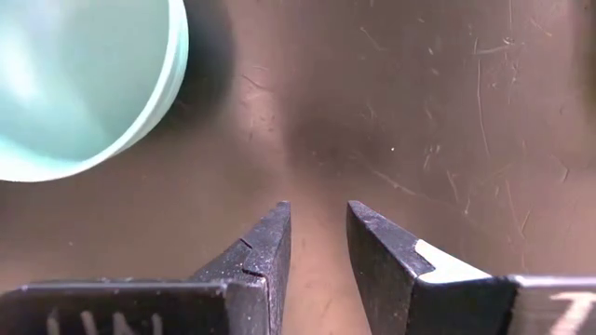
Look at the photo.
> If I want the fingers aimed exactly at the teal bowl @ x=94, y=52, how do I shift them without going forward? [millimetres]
146mm left, 58mm up
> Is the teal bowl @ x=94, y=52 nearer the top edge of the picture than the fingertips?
yes
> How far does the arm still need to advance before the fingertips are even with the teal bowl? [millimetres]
119mm
